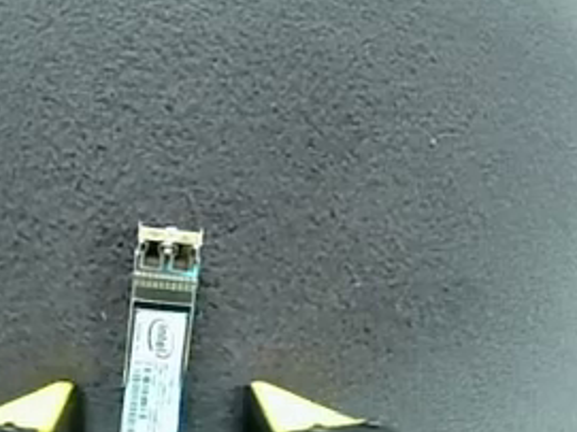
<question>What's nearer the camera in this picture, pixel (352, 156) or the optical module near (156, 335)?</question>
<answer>the optical module near (156, 335)</answer>
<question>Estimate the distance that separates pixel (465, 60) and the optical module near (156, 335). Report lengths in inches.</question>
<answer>around 4.7 inches</answer>
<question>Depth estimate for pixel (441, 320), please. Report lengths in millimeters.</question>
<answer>around 122 millimeters</answer>
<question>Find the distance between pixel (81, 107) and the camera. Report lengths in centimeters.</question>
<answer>around 9.4 centimeters</answer>
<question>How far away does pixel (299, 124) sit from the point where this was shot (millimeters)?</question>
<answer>around 111 millimeters</answer>
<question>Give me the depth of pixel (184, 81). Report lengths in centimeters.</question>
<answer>around 10.2 centimeters</answer>
